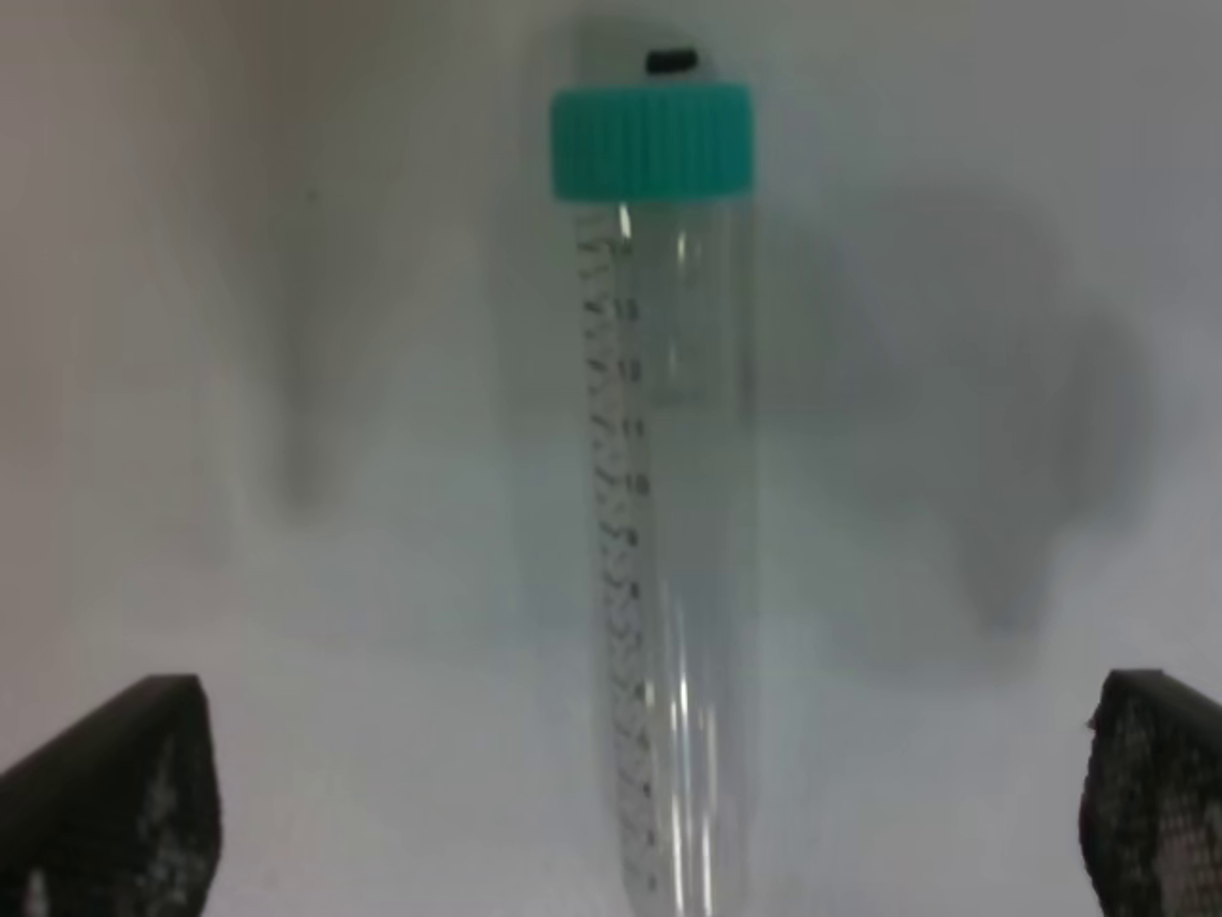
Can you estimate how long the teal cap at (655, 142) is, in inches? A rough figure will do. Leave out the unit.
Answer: 1
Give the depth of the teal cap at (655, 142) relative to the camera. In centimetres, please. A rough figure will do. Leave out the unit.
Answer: 13
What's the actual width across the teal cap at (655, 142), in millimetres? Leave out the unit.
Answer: 12
